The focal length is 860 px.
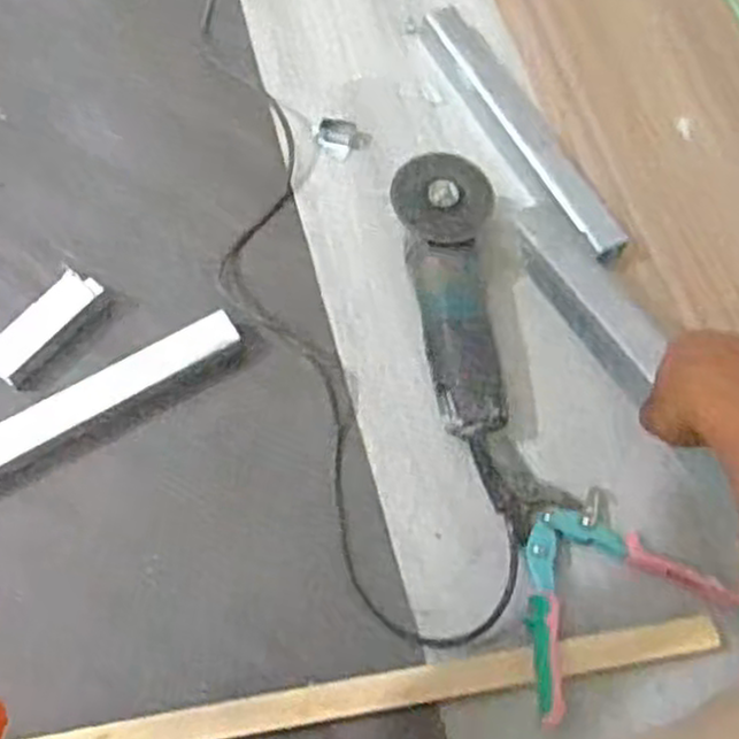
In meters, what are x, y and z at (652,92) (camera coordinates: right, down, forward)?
(0.313, -0.318, 1.027)

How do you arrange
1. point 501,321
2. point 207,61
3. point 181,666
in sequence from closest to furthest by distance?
point 181,666
point 501,321
point 207,61

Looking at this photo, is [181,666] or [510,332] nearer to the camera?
[181,666]

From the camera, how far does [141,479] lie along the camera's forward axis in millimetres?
779

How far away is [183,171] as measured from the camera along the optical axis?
914 millimetres

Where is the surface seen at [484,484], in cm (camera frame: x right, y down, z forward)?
(9.5, 10.0, 80.4)

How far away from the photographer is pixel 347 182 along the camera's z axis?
3.046 feet

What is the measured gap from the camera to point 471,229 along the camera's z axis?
2.747ft

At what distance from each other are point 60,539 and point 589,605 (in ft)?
1.514

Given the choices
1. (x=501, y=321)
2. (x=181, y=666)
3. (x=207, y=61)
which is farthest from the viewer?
(x=207, y=61)

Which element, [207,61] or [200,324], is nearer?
[200,324]

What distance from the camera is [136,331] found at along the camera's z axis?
86.4 cm

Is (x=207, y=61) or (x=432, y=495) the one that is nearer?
(x=432, y=495)

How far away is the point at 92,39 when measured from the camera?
94.5 centimetres

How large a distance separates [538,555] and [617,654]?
0.093 metres

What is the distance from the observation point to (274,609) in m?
0.777

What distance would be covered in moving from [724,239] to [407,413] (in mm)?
398

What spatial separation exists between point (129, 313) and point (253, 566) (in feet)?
0.953

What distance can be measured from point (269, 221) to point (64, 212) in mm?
223

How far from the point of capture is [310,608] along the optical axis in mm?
779

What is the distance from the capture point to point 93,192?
2.949 feet

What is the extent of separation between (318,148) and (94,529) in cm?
46.4

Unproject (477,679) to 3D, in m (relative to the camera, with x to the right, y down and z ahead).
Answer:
(0.081, 0.252, 0.752)
